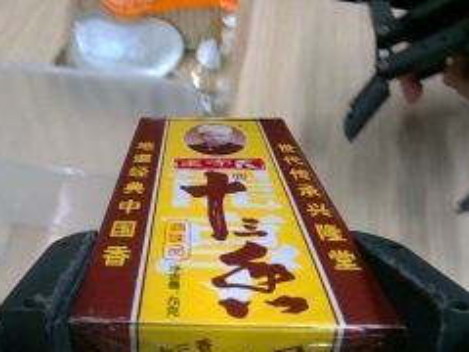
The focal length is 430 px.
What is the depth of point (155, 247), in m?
0.090
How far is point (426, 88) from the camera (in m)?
0.363
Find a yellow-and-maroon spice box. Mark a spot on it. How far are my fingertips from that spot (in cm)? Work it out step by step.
Where the fingertips would meet: pixel (222, 263), depth ~ 11.4 cm
Yellow-and-maroon spice box: pixel (233, 317), depth ~ 7.5 cm
Ahead = object depth - fingertip depth = 7.5 - 11.4 = -3.9 cm
Right of the fingertips ~ -0.1 cm
Down from the fingertips ~ 0.7 cm
Distance = sqrt(ahead**2 + right**2 + down**2) = sqrt((-3.9)**2 + (-0.1)**2 + 0.7**2) = 4.0 cm
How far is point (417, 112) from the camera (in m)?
0.347
